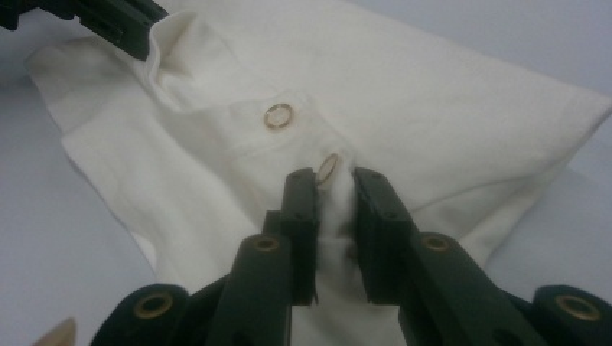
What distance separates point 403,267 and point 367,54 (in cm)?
13.2

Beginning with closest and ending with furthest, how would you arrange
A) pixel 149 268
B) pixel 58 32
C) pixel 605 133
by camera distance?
pixel 149 268 → pixel 605 133 → pixel 58 32

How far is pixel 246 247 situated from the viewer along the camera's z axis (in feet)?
0.224

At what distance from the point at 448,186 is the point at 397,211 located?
0.031m

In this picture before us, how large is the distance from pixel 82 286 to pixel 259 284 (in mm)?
112

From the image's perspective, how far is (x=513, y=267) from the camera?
116mm

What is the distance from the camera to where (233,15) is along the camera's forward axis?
0.202 meters

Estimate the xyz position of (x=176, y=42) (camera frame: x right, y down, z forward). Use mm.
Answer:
(-75, -78, 183)

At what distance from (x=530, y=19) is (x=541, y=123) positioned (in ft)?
0.436

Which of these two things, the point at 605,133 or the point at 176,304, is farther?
the point at 605,133

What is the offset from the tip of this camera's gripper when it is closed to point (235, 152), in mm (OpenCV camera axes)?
(-38, -18, 18)

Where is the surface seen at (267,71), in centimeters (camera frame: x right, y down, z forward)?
(-2.1, -6.0, 18.1)

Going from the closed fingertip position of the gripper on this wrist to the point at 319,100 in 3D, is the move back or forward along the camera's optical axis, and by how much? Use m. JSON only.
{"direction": "forward", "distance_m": 0.050}

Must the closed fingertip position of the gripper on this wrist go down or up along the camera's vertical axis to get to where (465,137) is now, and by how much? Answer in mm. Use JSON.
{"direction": "up", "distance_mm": 21}

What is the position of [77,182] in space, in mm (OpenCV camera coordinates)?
(-116, 4, 158)

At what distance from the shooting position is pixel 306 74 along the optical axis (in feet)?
0.575

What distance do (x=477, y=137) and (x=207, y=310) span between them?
97mm

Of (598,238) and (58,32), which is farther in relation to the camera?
(58,32)

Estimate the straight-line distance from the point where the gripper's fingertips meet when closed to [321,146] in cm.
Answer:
2.1

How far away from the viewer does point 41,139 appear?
178 millimetres

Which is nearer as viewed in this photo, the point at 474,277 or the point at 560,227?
the point at 474,277

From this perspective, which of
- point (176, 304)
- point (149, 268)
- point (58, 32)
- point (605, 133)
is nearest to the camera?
point (176, 304)

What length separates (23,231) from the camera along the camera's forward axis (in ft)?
0.475

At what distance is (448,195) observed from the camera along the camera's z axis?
98 mm

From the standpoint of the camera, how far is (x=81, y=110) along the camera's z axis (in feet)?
0.605

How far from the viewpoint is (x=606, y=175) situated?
0.438ft

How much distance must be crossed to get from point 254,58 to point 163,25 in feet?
0.171
